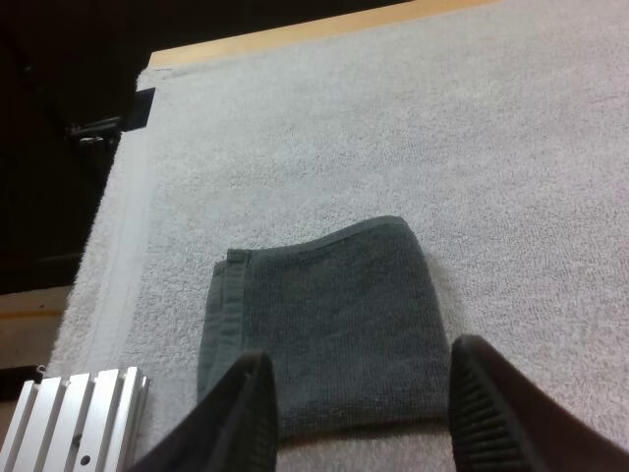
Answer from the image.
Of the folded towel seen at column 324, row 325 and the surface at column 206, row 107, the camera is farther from the surface at column 206, row 107.
